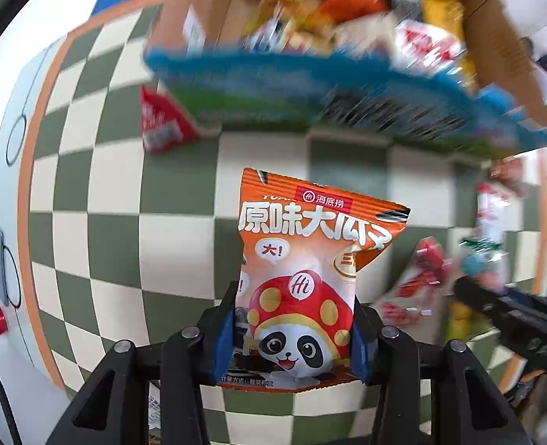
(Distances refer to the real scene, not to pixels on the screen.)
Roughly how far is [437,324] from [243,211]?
0.794 ft

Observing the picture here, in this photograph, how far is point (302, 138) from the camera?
7.67 inches

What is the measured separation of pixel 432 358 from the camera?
61mm

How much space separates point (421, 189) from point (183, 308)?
251mm

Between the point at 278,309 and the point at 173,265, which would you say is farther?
the point at 173,265

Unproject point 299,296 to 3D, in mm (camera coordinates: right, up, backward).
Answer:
(9, -28, -85)

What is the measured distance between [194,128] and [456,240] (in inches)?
11.06

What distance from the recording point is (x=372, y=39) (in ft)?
0.49

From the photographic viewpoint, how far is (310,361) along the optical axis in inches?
3.09

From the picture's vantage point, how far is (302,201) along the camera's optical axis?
99 millimetres

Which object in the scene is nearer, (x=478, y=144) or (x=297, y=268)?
(x=297, y=268)

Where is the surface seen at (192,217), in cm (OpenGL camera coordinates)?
(-7.0, 0.4, -19.7)

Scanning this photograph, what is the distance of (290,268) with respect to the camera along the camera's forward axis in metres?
0.09

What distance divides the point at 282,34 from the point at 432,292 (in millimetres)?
269

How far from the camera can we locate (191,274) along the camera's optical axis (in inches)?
7.79

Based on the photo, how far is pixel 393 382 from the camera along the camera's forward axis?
0.05 meters
